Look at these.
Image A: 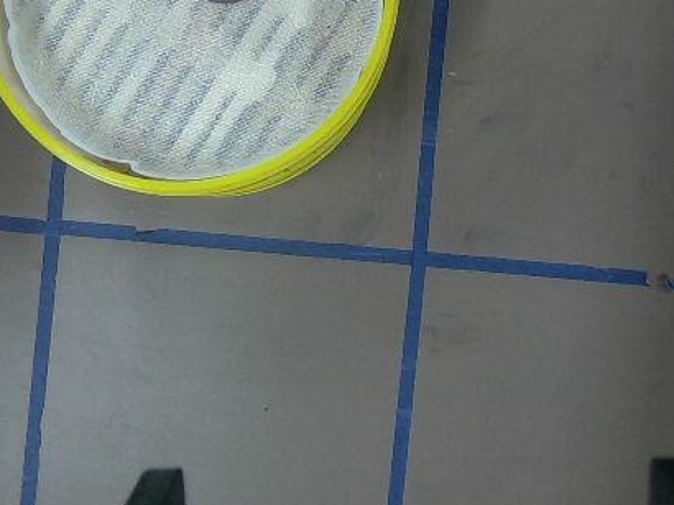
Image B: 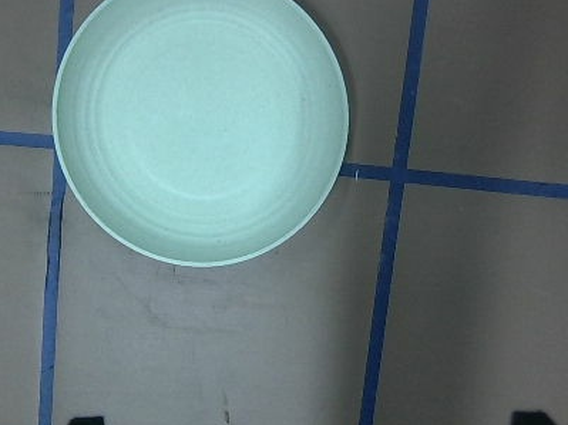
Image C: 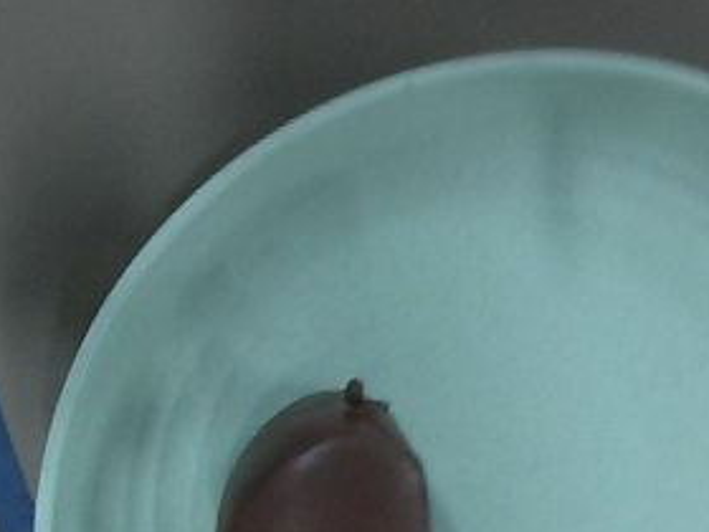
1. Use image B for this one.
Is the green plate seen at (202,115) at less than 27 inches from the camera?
yes
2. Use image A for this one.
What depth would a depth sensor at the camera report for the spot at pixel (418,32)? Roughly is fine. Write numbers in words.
nineteen inches
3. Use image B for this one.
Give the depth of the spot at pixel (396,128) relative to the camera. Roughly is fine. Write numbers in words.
eighteen inches
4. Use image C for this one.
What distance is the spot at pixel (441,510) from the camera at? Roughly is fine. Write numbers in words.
ten inches
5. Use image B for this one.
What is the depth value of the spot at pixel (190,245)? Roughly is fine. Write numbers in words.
eighteen inches
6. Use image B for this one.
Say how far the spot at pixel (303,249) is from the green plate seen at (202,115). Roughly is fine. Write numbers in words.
five inches
